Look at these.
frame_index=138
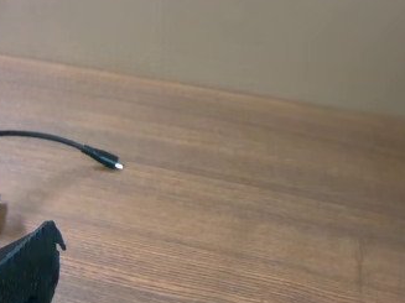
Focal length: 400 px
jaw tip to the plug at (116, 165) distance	36.3 centimeters
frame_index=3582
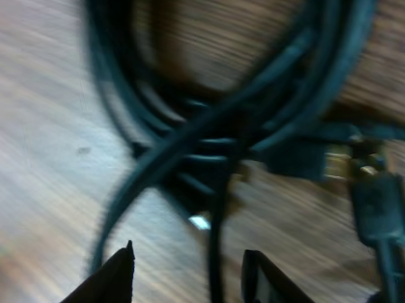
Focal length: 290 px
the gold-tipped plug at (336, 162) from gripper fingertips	6.0 centimeters
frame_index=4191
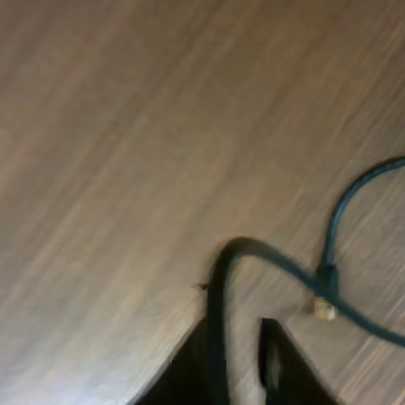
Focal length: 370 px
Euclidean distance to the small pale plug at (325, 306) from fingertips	14.7 centimeters
